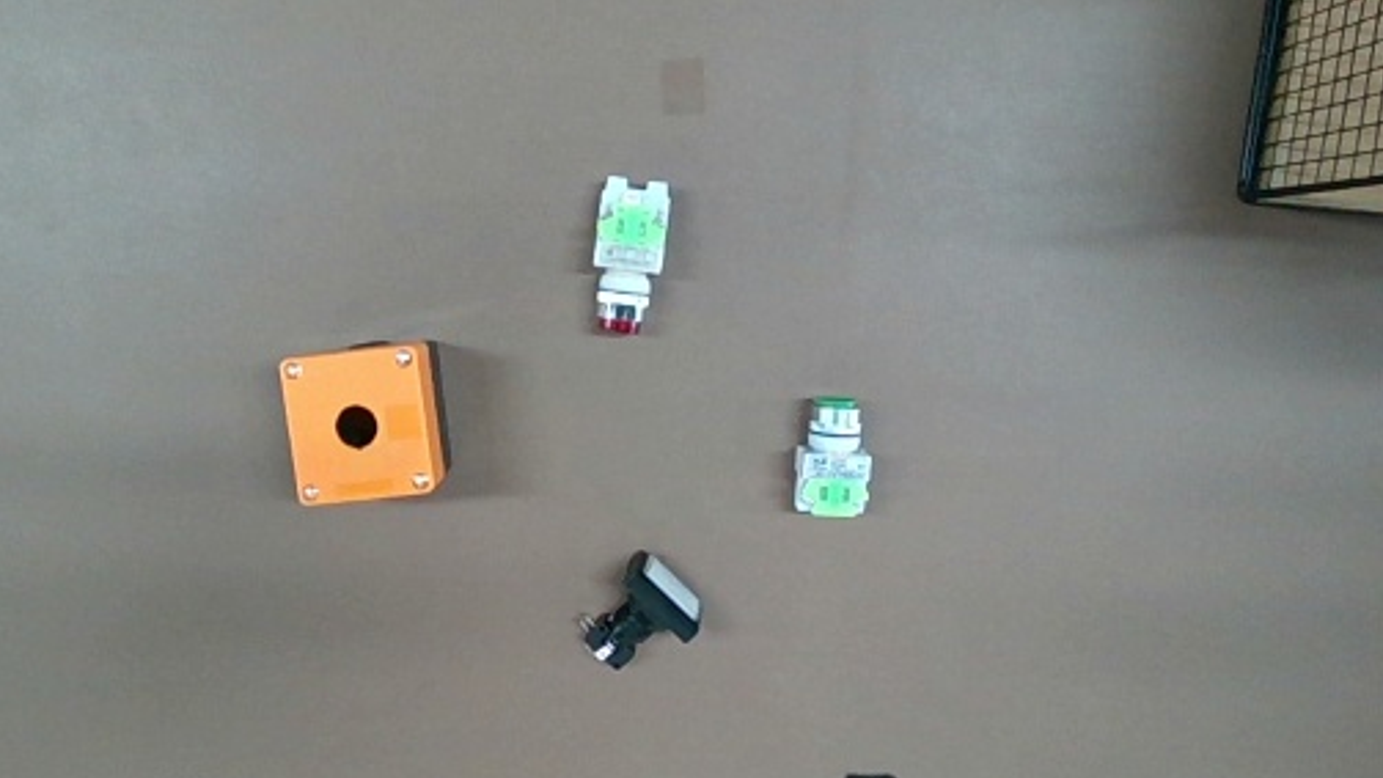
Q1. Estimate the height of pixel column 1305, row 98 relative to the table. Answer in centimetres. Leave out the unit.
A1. 1.9

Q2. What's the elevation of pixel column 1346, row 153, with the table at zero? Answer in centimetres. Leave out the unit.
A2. 5.0

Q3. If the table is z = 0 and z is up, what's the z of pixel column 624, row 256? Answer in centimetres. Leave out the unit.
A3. 2.7

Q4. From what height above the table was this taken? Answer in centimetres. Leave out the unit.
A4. 59.8

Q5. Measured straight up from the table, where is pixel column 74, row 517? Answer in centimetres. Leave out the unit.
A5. 0.0

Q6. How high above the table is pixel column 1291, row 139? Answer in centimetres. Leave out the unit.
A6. 1.7

